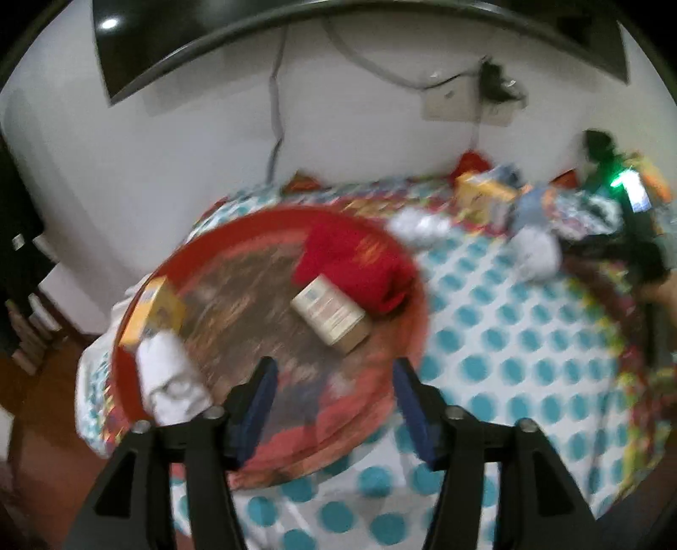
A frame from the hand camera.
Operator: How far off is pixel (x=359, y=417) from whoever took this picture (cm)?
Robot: 17 centimeters
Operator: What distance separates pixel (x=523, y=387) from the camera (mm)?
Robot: 155 millimeters
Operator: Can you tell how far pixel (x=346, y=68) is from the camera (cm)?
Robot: 29 centimeters
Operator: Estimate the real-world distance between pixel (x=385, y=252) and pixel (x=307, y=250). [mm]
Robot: 79 millimeters
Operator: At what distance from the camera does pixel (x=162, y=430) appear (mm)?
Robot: 65 millimeters
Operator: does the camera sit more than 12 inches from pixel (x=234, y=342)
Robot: No
